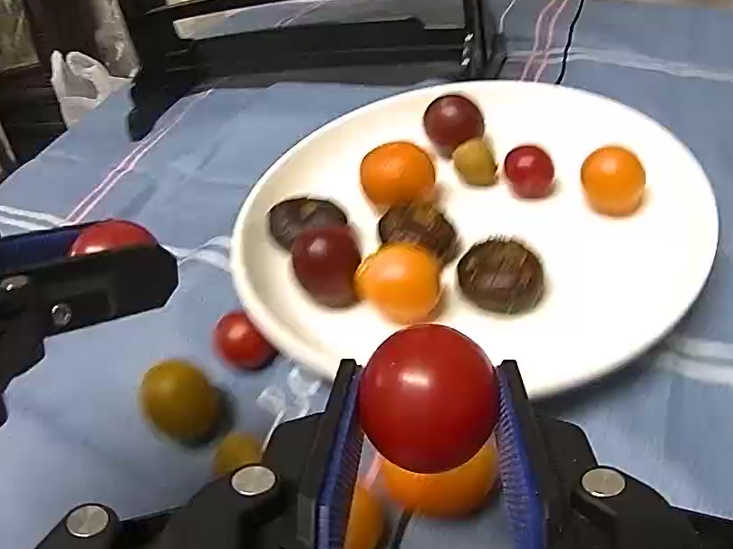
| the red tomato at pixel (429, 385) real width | 28 mm. |
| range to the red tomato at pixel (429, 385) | 103 mm. |
